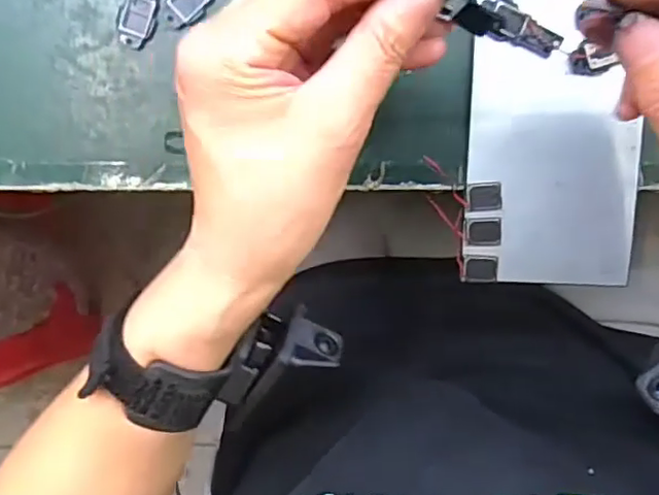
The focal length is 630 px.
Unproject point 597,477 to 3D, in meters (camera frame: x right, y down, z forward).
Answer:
(0.109, 0.093, 0.252)

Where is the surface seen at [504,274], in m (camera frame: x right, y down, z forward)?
(0.085, 0.013, 0.299)

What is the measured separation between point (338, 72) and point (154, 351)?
0.13 metres

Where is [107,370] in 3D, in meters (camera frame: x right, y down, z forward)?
(-0.083, 0.046, 0.245)

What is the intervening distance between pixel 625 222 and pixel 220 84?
202mm

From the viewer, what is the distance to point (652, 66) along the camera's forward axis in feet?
0.62

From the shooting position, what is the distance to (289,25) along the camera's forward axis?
198 mm

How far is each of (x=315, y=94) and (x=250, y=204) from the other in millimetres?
42

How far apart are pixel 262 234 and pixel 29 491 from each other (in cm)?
17.4

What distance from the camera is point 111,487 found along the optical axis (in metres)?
0.28

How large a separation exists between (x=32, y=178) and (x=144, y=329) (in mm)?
114

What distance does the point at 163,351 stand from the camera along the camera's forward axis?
9.63 inches

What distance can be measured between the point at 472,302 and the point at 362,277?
7.5cm

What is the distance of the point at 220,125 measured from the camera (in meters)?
0.20

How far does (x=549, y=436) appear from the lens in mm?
285

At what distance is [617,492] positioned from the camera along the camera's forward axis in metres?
0.24

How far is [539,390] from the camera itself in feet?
1.08

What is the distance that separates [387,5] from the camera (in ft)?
0.67
